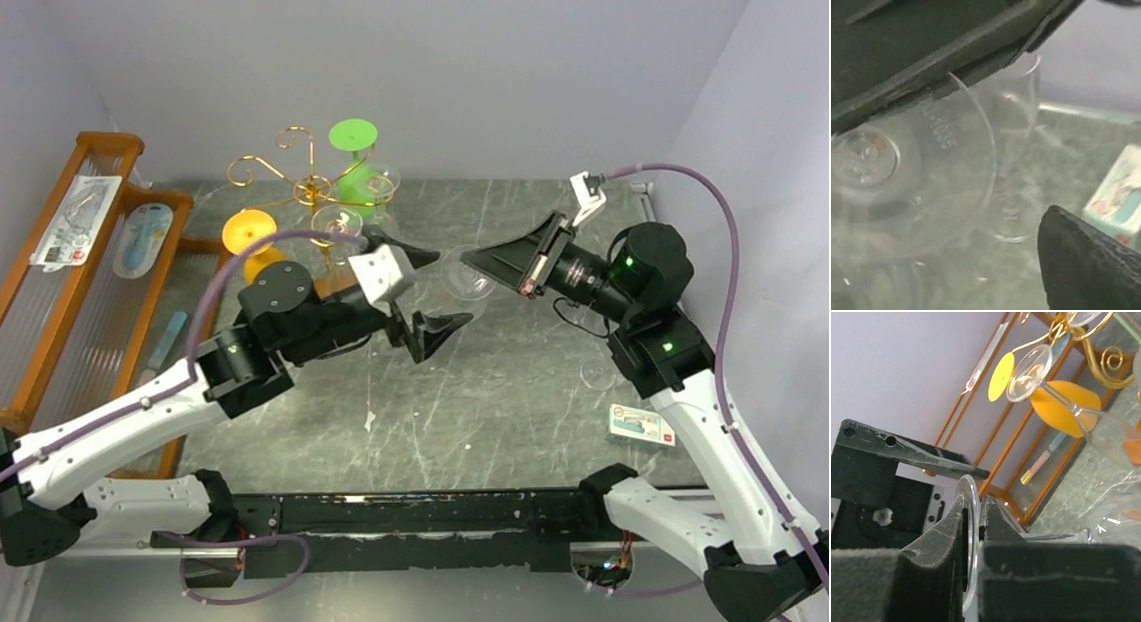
What depth would a depth sensor at the camera report for pixel (1028, 0)? [inches] Just the number. 6.1
What distance is pixel (898, 174) from the camera at? [inches] Just the number. 6.5
How far does pixel (1017, 225) lie from the point of view of this shot? [inches] Just the number. 24.4
Under 40 inches from the camera, pixel (1137, 203)? True or false? true
